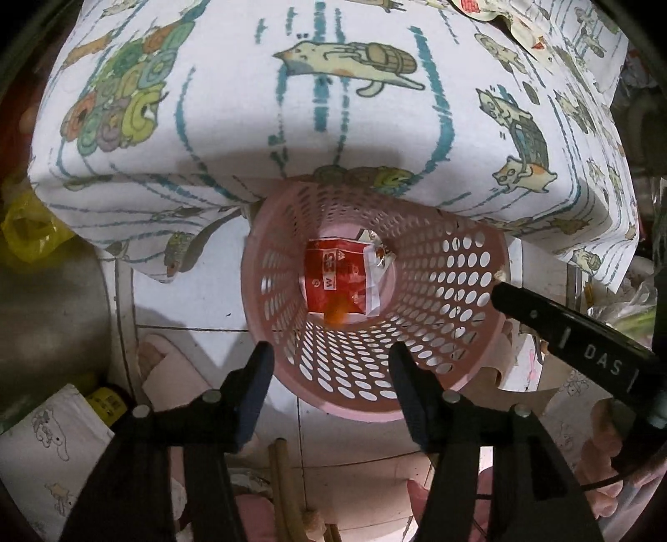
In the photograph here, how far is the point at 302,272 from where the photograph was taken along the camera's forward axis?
379 millimetres

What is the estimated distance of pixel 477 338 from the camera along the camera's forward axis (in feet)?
0.741

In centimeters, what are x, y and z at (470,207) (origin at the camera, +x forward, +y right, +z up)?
(11.9, 7.4, 4.0)

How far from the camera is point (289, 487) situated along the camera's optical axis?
12.16 inches

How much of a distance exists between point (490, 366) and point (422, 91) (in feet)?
1.506

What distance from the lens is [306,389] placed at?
0.186 meters

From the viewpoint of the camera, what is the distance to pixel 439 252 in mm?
307

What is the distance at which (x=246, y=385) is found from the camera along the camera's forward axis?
8.0 centimetres

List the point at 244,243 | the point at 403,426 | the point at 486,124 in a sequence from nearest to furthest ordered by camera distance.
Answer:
the point at 486,124, the point at 244,243, the point at 403,426

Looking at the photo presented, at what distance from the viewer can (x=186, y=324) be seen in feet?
1.218

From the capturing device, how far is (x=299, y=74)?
6.2 cm

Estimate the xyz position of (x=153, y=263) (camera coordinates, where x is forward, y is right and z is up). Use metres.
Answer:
(0.222, -0.188, 0.019)

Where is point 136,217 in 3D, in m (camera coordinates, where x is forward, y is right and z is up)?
(0.150, -0.149, 0.048)

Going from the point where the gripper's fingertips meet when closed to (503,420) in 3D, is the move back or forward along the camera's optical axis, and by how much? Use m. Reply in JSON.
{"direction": "back", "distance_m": 0.072}

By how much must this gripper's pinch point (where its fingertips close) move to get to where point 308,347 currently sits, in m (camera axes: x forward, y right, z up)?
(0.138, -0.024, -0.036)

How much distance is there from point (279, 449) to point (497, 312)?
416 mm

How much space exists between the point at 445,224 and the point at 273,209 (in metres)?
0.201

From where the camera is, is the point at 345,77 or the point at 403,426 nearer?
the point at 345,77

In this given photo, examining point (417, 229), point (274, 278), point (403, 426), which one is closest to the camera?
point (274, 278)

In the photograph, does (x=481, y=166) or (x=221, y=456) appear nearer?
(x=221, y=456)

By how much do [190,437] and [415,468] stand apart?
61.6cm

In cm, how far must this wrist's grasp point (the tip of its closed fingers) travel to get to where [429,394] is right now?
6.4

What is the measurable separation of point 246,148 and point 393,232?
0.321m

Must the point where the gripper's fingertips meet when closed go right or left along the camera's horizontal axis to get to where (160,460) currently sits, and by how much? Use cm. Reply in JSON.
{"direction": "left", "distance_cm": 4.6}

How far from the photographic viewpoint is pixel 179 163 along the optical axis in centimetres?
7.3

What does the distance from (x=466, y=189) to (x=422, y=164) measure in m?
0.030

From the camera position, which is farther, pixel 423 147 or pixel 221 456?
pixel 423 147
